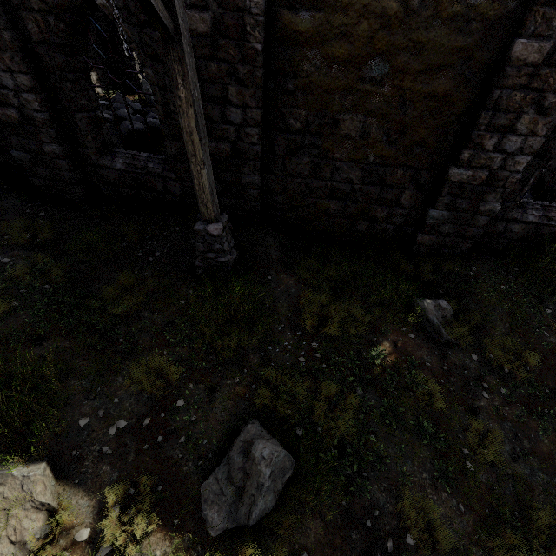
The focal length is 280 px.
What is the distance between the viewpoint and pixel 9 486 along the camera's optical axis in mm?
2893

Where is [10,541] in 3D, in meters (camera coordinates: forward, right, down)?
(2.67, -2.57, 2.53)

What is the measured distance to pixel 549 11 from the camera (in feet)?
13.2

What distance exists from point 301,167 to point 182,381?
5085 mm

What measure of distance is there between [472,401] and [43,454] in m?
6.54

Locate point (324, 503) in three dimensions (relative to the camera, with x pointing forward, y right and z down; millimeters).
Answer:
(3748, 627, 3039)

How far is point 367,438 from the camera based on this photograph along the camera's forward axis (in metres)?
4.22

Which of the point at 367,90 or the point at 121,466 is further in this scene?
the point at 367,90

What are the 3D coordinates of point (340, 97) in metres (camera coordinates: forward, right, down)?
(5.36, 1.20, -3.48)

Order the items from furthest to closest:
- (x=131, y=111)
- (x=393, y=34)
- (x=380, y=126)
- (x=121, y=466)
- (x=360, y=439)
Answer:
(x=131, y=111) > (x=380, y=126) > (x=393, y=34) > (x=360, y=439) > (x=121, y=466)

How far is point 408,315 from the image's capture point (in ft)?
19.1

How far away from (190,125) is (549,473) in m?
7.73

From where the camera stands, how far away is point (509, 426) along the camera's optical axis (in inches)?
188

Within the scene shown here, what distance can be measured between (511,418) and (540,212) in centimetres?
472

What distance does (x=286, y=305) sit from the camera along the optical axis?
222 inches

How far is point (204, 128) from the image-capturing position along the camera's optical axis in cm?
440

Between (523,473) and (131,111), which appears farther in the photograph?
(131,111)

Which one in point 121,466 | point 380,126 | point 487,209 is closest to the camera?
point 121,466

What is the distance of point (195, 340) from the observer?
4941mm

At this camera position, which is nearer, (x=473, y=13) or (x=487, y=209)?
(x=473, y=13)

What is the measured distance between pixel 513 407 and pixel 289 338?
4178 millimetres

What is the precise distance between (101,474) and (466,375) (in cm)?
610

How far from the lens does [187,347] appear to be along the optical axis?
5.04m
